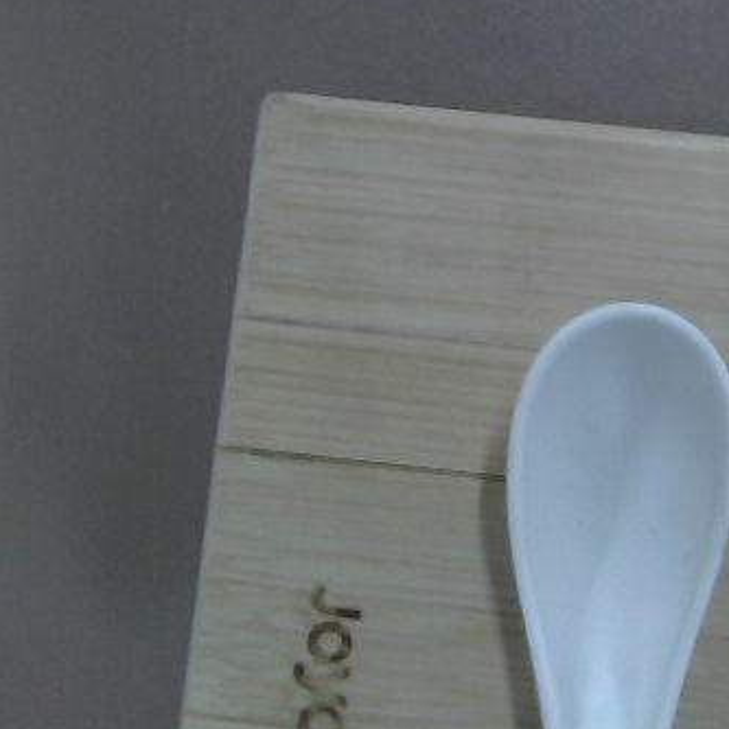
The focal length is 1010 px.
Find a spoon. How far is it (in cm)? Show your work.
Position in the image: (625, 432)
Edge pixels: (511, 542), (725, 542)
Size in pixels = 725 - 511 = 214 px
Real size ≈ 3.4 cm
Distance from the camera = focal length * real size / size in pixels = 1010 * 3.4 / 214 = 16.0 cm
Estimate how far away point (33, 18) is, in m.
0.198
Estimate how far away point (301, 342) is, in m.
0.177
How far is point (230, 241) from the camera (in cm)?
19.3
